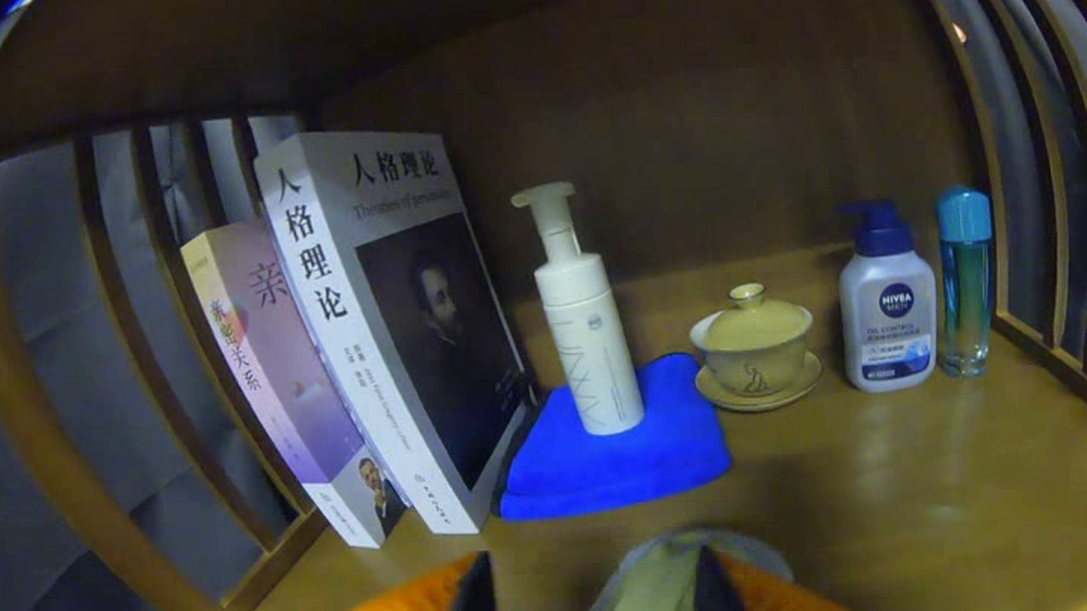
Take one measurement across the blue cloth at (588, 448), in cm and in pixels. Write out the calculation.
Physical span ≈ 13.0 cm
Edges: (508, 474), (714, 410)
Span in pixels = √((714 - 508)² + (474 - 410)²) = 216 px
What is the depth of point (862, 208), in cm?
25.4
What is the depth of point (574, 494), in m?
0.266
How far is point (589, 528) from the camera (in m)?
0.253
